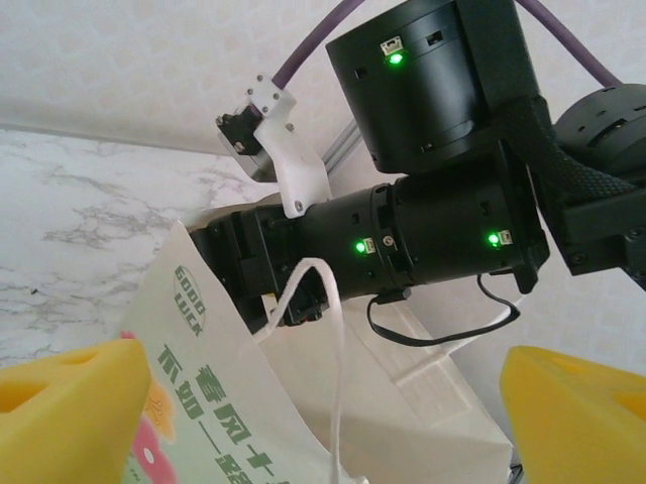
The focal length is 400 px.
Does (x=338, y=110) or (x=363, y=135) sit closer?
(x=363, y=135)

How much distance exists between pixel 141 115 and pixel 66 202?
0.639 feet

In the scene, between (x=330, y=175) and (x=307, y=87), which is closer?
(x=307, y=87)

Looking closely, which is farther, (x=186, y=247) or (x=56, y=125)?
(x=56, y=125)

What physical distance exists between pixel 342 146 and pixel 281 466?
797 mm

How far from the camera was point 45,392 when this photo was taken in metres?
0.068

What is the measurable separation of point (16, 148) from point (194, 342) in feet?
1.450

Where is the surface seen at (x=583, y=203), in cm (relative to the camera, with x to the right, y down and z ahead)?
(9.2, -1.3, 13.8)

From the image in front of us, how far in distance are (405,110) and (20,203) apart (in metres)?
0.463

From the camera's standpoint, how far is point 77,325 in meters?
0.390

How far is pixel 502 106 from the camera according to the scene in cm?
14.5

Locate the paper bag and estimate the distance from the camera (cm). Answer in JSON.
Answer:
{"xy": [233, 425], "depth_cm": 20.2}

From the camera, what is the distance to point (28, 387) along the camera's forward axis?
0.071 meters

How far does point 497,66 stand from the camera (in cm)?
14.0

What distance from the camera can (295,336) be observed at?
1.115 ft

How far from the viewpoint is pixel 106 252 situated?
45.9 cm

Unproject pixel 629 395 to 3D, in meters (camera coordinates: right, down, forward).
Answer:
(0.055, 0.028, 0.070)

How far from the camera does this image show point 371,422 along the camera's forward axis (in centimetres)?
33.7
